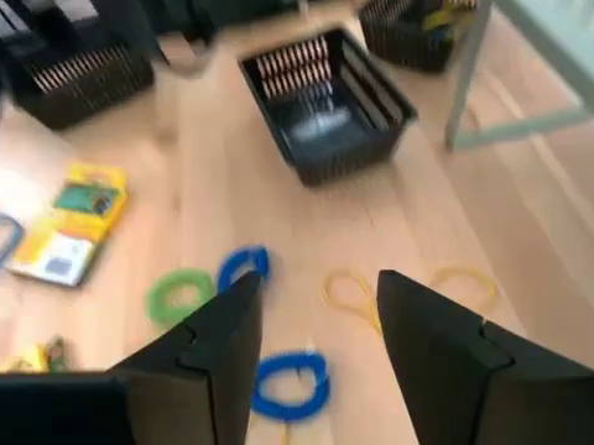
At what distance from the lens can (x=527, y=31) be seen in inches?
8.49

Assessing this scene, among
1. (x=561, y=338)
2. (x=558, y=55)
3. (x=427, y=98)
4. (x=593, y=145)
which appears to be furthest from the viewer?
(x=427, y=98)

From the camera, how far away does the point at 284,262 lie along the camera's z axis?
0.321 metres

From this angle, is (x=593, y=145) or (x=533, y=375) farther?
(x=593, y=145)

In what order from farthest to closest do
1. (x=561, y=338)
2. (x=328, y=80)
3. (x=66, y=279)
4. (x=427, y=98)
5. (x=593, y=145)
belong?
(x=328, y=80) > (x=427, y=98) > (x=593, y=145) > (x=66, y=279) > (x=561, y=338)

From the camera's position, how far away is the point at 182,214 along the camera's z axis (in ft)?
1.180

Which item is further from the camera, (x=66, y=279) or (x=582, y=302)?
(x=66, y=279)

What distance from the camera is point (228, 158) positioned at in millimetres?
390

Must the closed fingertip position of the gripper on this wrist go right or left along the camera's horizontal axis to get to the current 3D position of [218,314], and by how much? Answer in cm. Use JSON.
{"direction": "left", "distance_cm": 2.3}

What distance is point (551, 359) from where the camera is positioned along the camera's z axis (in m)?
0.062

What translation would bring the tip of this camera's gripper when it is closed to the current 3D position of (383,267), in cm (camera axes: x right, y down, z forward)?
(5.8, 1.7, 20.0)

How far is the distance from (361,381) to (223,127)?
0.913ft

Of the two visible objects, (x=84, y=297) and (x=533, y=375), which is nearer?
(x=533, y=375)

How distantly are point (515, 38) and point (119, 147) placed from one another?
0.442 meters

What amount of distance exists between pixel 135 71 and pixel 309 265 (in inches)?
11.78

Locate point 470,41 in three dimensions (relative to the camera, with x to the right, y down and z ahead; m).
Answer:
(0.120, -0.125, 0.277)

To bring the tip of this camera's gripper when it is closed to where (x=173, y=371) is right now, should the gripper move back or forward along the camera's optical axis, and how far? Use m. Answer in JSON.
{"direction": "back", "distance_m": 0.052}

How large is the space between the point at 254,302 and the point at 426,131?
1.102 ft

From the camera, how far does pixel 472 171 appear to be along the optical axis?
34.7 centimetres

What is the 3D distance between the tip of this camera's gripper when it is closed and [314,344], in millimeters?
186

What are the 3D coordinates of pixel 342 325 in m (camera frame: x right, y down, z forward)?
(0.032, 0.074, 0.288)

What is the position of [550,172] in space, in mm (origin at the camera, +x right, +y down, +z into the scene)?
(211, -42, 338)

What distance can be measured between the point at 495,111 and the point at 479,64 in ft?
0.234

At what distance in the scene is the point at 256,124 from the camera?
412 millimetres

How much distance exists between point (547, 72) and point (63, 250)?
1.597ft

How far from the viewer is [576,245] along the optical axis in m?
0.300

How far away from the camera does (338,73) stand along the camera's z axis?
42.7 centimetres
